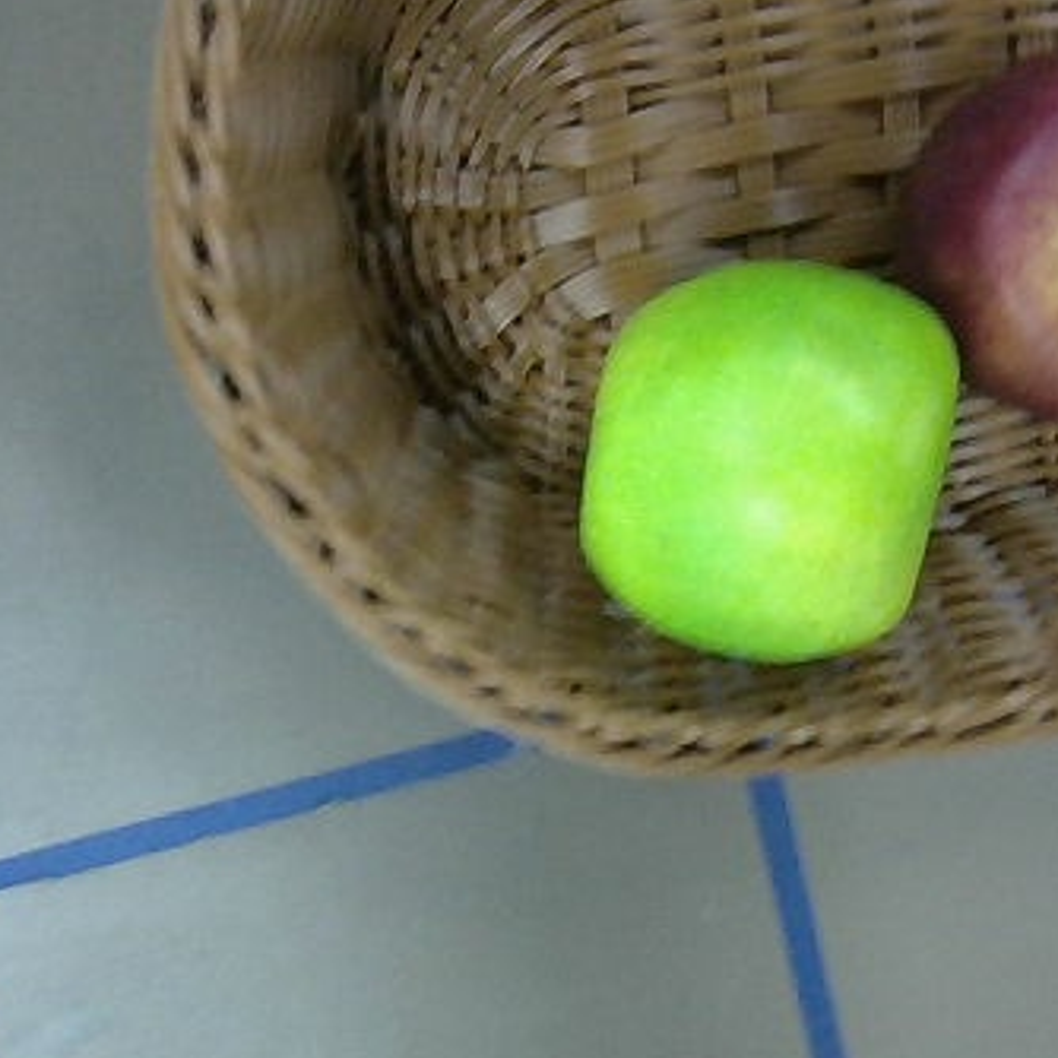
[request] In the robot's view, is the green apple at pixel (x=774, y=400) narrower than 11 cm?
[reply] yes
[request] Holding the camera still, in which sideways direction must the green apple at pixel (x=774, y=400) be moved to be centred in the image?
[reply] left
